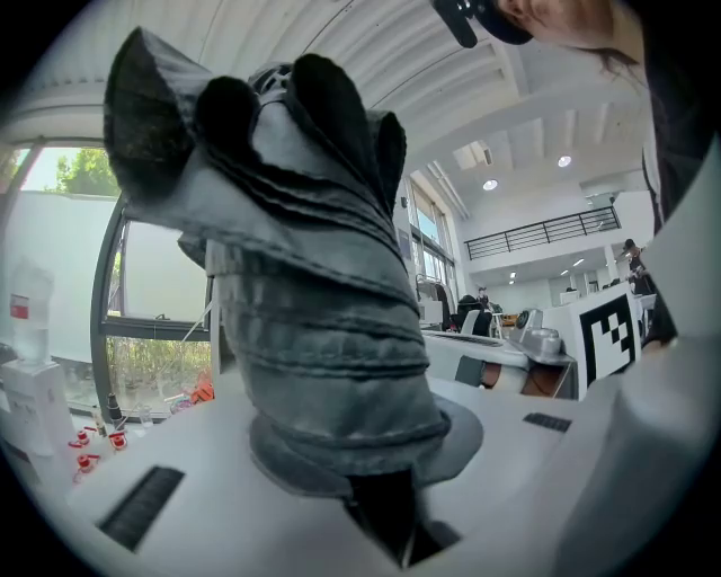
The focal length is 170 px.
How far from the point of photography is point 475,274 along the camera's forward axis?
5.638m

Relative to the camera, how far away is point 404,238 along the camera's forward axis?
2.443m

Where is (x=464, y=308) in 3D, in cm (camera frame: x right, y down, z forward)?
(122.2, 23.9, 182.5)

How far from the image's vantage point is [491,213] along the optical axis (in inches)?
195.77

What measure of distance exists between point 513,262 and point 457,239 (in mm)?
2157

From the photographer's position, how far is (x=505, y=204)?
452.9 centimetres

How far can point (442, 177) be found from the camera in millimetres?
4122

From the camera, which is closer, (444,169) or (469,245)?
(444,169)

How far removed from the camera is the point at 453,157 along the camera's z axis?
3682mm

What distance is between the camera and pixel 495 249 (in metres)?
5.115

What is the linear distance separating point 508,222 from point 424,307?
18.958 feet

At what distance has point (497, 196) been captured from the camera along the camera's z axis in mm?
4685

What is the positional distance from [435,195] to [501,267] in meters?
3.453

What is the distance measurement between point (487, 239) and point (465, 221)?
3.629 feet

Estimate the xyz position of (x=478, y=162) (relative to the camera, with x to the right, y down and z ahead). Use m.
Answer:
(3.439, -3.695, 3.740)

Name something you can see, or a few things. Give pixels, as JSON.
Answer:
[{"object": "umbrella", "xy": [305, 283]}]
